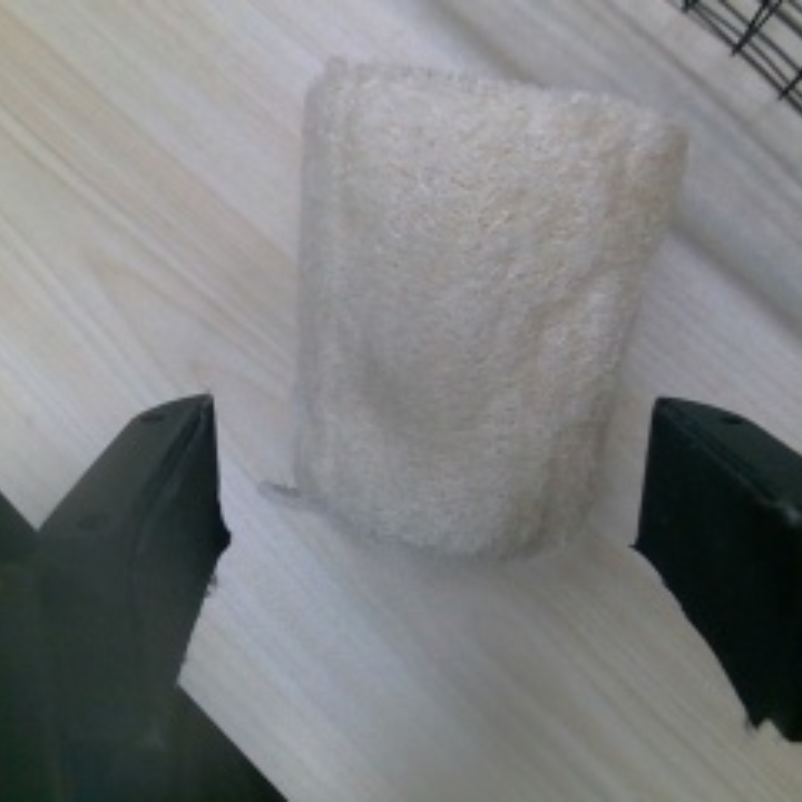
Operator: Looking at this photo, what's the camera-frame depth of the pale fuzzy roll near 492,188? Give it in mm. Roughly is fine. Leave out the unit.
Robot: 106
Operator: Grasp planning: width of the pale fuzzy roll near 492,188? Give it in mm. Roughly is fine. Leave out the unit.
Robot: 53
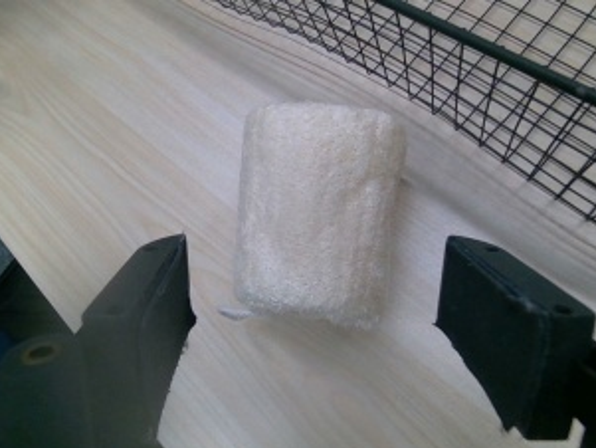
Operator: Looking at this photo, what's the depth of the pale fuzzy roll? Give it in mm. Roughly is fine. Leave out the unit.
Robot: 148
